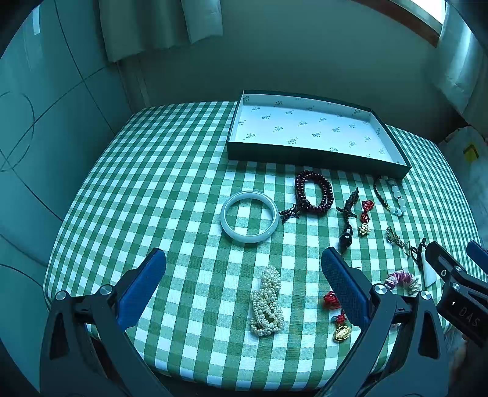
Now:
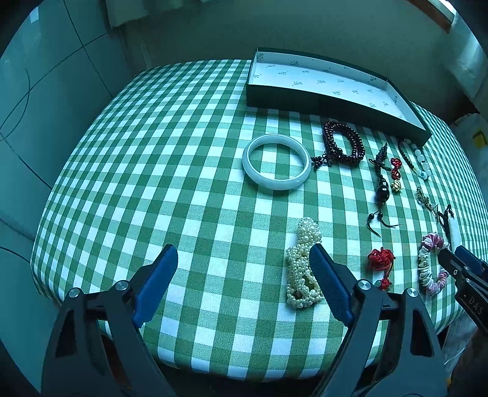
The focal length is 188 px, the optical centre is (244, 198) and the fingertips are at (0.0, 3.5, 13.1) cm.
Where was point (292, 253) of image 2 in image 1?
[254, 296]
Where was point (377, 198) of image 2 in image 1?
[340, 244]
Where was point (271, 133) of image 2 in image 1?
[247, 190]
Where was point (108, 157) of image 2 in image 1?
[111, 203]
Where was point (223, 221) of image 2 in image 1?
[204, 268]
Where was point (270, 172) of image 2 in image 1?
[244, 226]
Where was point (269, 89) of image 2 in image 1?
[247, 145]
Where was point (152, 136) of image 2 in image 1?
[148, 188]
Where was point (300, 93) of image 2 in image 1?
[275, 148]
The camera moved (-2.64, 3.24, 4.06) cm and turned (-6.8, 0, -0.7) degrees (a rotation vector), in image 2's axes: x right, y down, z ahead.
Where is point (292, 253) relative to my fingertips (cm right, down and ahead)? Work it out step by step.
Match in image 1: (254, 296)
Lens distortion: large, but it has little effect on this depth
Corrected for the turn = (254, 296) rotated by (6.8, 0, 0.7) degrees = (252, 269)
Parallax in x = 252 − 292 = -40 px
Pixels from centre = 252 − 244 = 8 px
Depth = (focal length × move right − pixels from centre × move ahead) / parallax = (188 × (-2.64) − 8 × 4.06) / (-40) = (-496.32 − 32.48) / (-40) = -528.8 / (-40) = 13.2 cm
Right of the camera ≈ 3.6 cm
Down from the camera ≈ 4.1 cm
Offset = (right, down, depth) − fingertips = (3.6, 4.1, 13.2) − (0.0, 3.5, 13.1) = (3.6, 0.6, 0.1) cm
Between the fingers? maybe
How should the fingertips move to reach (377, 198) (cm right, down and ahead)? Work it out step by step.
Match in image 1: (340, 244)
Lens distortion: too large to triangulate
Depth ≈ 15.9 cm
Right of the camera ≈ 13.8 cm
Down from the camera ≈ 0.1 cm
Offset = (right, down, depth) − fingertips = (13.8, 0.1, 15.9) − (0.0, 3.5, 13.1) = (13.8, -3.4, 2.8) cm
Between the fingers? no
